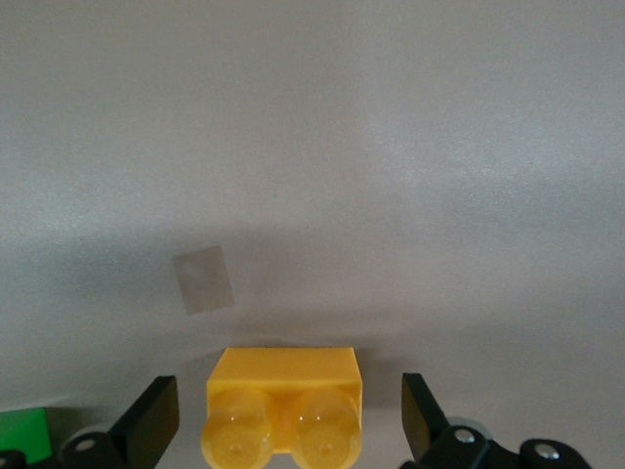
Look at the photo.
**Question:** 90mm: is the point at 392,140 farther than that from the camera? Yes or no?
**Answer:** yes

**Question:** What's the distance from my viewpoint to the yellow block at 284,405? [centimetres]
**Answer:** 15.1cm

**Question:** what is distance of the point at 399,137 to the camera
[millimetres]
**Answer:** 180mm

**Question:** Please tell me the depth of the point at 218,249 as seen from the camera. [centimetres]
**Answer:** 18.1cm

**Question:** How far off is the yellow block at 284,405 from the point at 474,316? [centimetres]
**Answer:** 10.2cm

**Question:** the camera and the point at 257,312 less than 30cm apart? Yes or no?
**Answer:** yes

